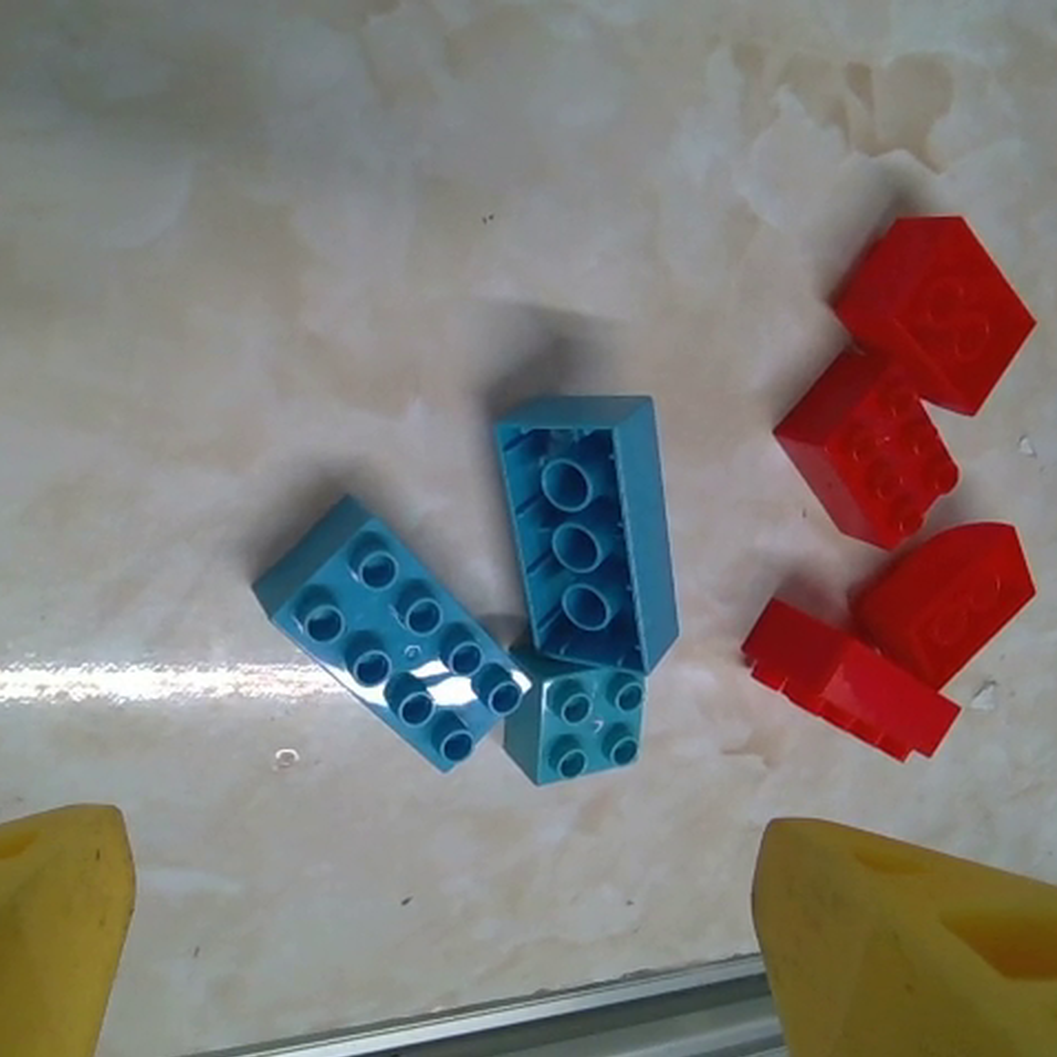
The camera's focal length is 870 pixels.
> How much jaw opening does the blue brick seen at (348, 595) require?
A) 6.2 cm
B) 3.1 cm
B
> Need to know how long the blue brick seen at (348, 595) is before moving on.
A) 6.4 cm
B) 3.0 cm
A
